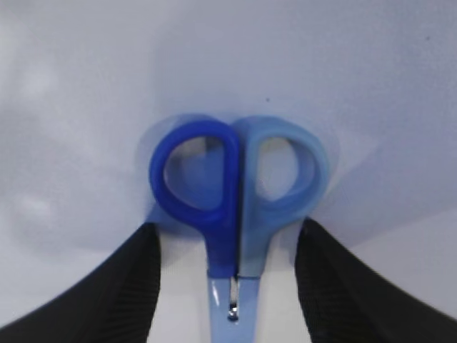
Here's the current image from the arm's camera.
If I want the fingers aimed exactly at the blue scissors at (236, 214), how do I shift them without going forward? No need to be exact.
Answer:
Right: 0 cm / up: 1 cm
